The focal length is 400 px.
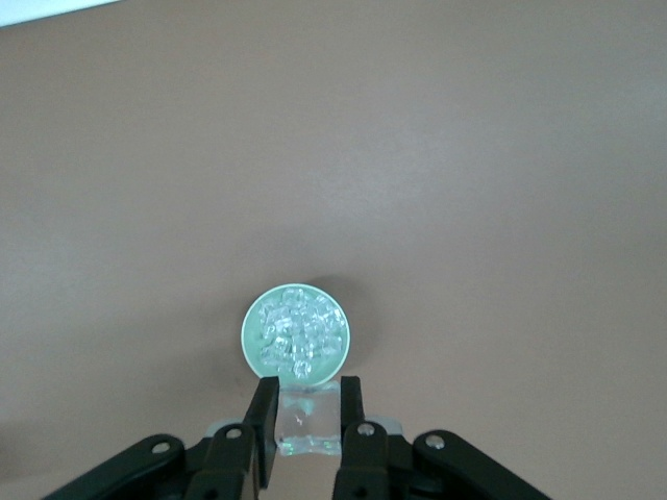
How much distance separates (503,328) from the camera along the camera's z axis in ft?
1.806

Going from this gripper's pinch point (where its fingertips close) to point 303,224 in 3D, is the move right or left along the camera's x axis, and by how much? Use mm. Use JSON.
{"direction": "left", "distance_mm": 32}

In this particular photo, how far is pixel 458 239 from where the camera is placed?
54.3cm

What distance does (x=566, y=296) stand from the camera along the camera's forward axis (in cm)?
54.9

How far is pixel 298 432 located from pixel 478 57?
54.2 cm

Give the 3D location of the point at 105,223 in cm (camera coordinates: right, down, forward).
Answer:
(-30.9, -3.8, 53.8)

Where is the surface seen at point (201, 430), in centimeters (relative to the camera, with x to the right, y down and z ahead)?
(-18.6, 24.9, 55.6)

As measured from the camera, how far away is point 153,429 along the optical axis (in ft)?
1.822

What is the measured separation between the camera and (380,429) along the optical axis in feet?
0.386

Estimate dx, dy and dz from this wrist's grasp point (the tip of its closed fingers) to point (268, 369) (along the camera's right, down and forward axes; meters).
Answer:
(-0.075, 0.090, 0.348)

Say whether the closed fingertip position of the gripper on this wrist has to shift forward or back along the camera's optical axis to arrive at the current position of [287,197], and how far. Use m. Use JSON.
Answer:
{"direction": "forward", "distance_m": 0.374}

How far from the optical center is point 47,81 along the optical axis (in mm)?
527

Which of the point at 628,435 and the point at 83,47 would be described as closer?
the point at 83,47

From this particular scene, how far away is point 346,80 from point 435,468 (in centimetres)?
51.2

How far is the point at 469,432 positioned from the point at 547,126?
43.2 centimetres

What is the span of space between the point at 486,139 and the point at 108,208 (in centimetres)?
51.3

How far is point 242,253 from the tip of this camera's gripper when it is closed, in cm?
39.9

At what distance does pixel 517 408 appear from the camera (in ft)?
1.829

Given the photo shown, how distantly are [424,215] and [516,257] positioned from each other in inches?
5.45

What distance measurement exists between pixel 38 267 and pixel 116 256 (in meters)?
0.108

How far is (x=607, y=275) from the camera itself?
54.7 cm

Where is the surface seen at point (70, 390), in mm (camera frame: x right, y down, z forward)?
(-366, 191, 551)

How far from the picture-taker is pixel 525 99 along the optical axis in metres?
0.533
